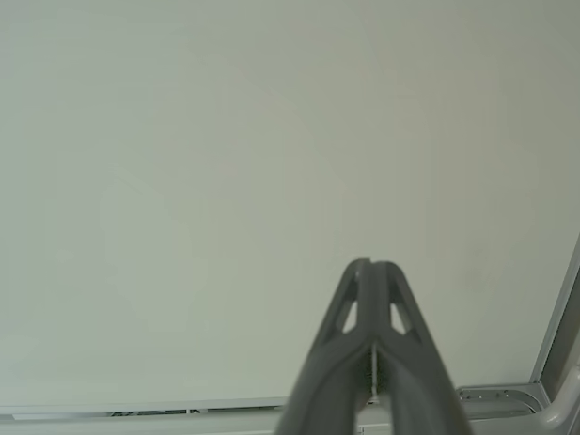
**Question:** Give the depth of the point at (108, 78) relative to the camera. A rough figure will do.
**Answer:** 604 mm

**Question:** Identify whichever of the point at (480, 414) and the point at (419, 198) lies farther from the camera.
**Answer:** the point at (480, 414)

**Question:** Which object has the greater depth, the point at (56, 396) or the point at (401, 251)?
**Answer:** the point at (56, 396)

